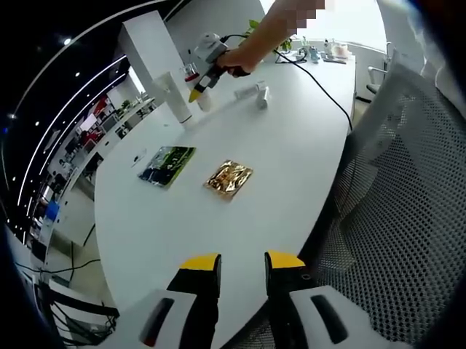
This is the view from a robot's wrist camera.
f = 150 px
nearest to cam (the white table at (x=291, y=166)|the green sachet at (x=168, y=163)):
The white table
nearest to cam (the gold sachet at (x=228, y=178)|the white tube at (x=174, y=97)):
The gold sachet
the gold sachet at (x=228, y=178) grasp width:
6.0 cm
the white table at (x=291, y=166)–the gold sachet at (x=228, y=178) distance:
9.9 cm
